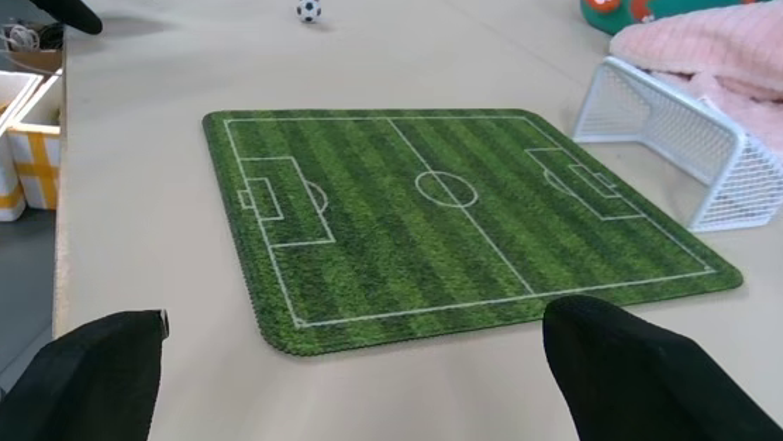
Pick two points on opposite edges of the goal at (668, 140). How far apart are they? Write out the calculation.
True size ≈ 12.8 cm
Edges: (591, 81), (769, 219)
Apparent size = √((769 - 591)² + (219 - 81)²) = 225 px
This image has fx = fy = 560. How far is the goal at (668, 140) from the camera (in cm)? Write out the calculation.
Depth = focal length × true size / apparent size = 560 × 12.8 / 225 = 31.9 cm
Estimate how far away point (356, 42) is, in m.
0.475
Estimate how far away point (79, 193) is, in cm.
25.7
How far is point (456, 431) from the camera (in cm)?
17.5
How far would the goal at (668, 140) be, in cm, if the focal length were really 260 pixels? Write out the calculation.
Depth = focal length × true size / apparent size = 260 × 12.8 / 225 = 14.8 cm
